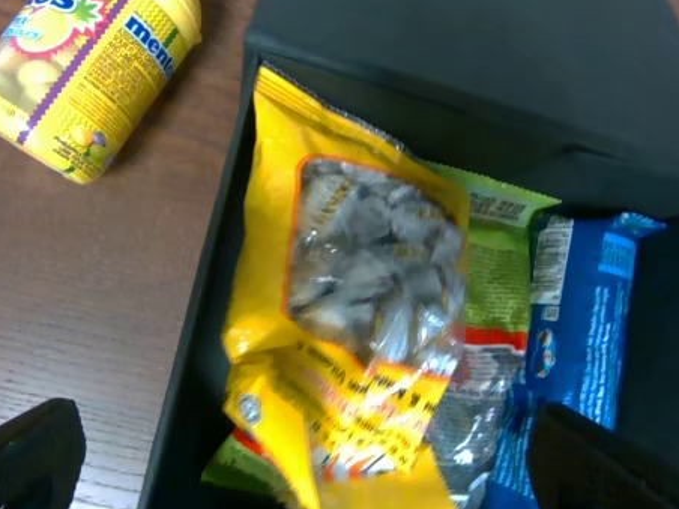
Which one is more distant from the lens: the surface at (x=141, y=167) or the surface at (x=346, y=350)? the surface at (x=141, y=167)
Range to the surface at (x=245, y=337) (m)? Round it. 0.16 m
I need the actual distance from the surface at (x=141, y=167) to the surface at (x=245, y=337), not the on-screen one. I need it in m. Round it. 0.11 m
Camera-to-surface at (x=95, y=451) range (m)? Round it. 0.21 m
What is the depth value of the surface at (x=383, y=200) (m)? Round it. 0.18 m
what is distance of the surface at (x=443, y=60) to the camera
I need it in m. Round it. 0.18 m
